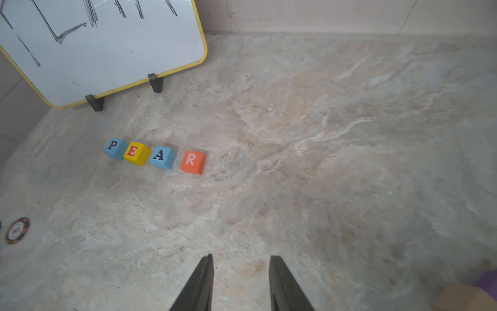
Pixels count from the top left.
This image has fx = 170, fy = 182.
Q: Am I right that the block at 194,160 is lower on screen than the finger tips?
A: No.
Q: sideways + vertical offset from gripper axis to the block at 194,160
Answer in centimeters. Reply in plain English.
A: The alignment correction needed for the block at 194,160 in the tool frame is 7.4 cm left and 2.7 cm down.
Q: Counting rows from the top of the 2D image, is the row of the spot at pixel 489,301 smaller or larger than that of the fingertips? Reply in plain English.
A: The row number is larger for the spot at pixel 489,301.
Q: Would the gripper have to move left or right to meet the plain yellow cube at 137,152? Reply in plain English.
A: For alignment with the plain yellow cube at 137,152, the direction of travel is left.
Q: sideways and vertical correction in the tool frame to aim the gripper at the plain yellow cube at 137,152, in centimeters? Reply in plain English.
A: To line the gripper up with the plain yellow cube at 137,152 in its own frame, it should move 17.7 cm left and 2.7 cm down.
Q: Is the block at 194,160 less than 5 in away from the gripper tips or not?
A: No
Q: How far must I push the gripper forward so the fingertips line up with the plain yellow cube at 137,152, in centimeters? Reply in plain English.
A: To be level with the plain yellow cube at 137,152, the gripper must still advance 20.8 cm.
